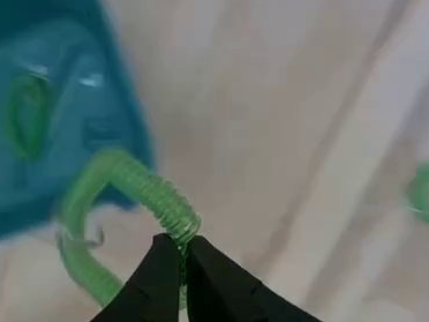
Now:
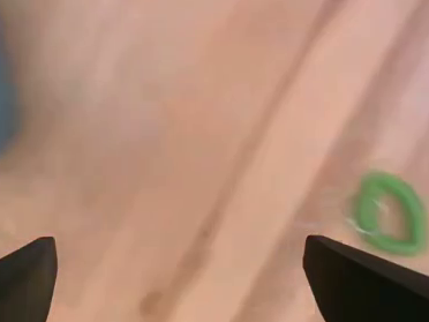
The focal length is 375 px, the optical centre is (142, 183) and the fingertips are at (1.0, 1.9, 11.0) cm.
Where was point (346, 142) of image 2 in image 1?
[400, 144]
